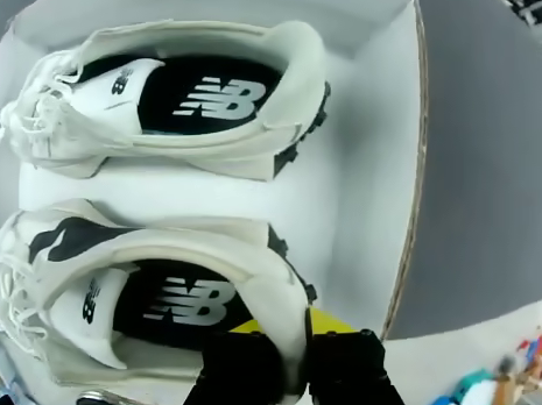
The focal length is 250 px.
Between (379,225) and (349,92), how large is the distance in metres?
0.128

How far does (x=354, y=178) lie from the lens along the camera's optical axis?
0.581 ft

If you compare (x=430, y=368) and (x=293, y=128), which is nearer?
(x=293, y=128)

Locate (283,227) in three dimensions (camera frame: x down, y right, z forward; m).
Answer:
(0.020, 0.010, 0.198)

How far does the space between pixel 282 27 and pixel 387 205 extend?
0.111 m

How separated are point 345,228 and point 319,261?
3.9cm

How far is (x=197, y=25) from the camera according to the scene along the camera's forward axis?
0.108m

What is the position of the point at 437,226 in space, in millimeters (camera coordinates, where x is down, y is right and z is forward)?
(24, 177, 219)

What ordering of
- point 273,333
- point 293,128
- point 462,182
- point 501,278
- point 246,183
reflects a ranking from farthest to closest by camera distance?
point 501,278 > point 462,182 > point 246,183 > point 293,128 > point 273,333

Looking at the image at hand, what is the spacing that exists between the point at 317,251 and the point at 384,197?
0.086 m

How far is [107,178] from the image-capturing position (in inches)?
7.32

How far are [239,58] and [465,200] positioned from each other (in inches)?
10.88

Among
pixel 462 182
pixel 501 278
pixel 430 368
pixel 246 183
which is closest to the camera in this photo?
pixel 246 183

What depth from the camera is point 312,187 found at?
0.198 metres

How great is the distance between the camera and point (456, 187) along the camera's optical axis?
0.219 m

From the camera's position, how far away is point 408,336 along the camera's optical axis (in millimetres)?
227

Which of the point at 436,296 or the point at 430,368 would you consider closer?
the point at 436,296

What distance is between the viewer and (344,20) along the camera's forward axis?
150mm

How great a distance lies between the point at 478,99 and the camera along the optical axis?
215 millimetres

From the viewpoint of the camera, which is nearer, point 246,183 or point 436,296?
point 246,183

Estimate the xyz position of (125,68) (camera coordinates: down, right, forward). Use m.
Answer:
(-0.078, -0.086, 0.109)

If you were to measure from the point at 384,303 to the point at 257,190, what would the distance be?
12.5cm

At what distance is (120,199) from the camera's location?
18.6 centimetres
